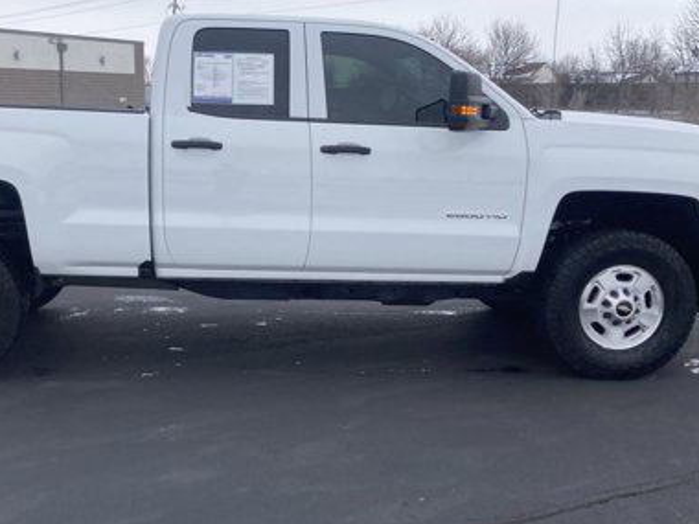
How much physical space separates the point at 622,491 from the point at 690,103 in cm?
4233

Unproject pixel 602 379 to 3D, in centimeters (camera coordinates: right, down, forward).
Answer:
(155, 73, 567)

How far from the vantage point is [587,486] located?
4.06 metres

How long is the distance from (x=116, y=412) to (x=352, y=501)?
1600 millimetres

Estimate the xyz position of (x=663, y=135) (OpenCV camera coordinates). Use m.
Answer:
(1.85, -0.75, 5.50)

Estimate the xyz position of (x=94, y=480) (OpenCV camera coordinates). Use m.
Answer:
(-1.14, 0.98, 3.89)

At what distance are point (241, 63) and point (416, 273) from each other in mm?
1628

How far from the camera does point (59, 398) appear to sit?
195 inches

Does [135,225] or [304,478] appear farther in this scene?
[135,225]

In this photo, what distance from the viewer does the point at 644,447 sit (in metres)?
4.56

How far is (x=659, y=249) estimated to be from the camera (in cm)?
559

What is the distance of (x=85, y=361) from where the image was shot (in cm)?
570

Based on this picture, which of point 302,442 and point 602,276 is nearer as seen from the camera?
point 302,442

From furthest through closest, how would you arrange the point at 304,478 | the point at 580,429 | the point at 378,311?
the point at 378,311
the point at 580,429
the point at 304,478

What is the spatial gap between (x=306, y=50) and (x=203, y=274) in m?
1.46

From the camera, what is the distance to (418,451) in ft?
14.4

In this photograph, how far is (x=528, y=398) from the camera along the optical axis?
5274mm

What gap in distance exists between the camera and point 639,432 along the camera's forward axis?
4.78 meters

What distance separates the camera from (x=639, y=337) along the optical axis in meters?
5.68

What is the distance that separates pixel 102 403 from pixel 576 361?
2.88 m

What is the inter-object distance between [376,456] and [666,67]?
68.1 metres

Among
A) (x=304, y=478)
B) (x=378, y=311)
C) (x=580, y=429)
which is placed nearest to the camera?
(x=304, y=478)
